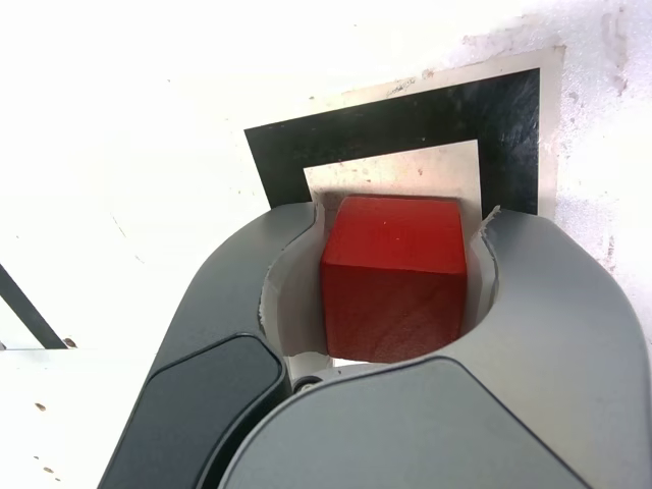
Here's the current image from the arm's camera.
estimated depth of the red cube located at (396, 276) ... 0.110 m
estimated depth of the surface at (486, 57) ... 0.116 m
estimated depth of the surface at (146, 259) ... 0.191 m
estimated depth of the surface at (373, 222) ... 0.127 m
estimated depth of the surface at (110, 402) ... 0.276 m
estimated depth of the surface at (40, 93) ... 0.155 m
